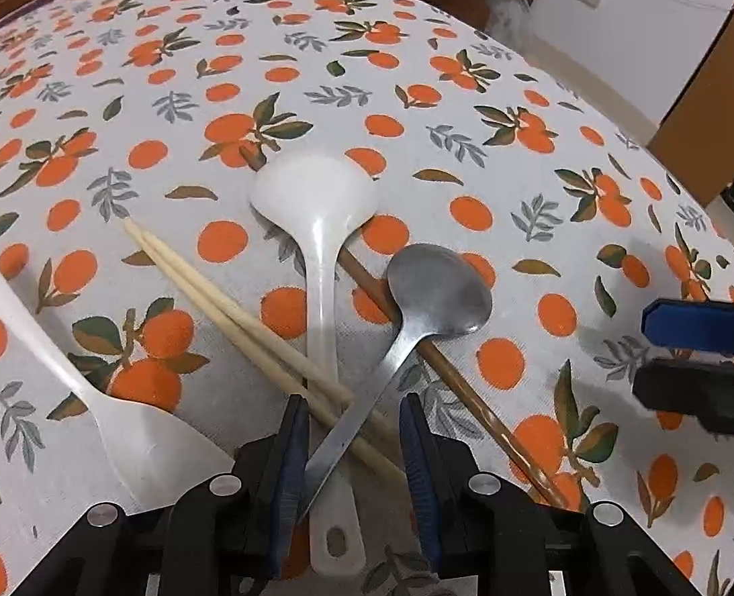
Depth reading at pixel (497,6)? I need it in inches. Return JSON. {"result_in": 48.0}
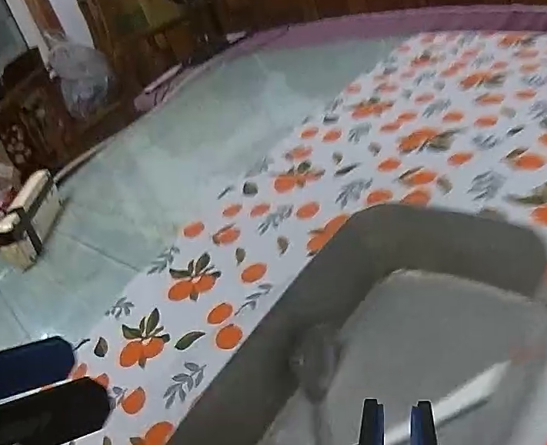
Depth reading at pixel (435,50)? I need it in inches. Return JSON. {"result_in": 24.0}
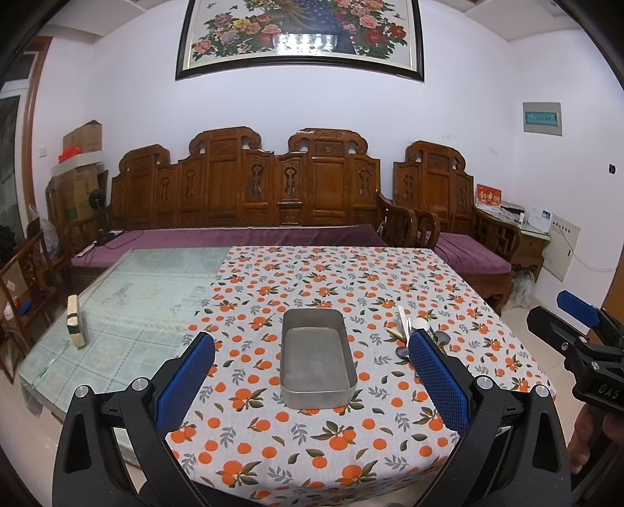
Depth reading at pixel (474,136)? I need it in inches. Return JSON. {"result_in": 54.3}
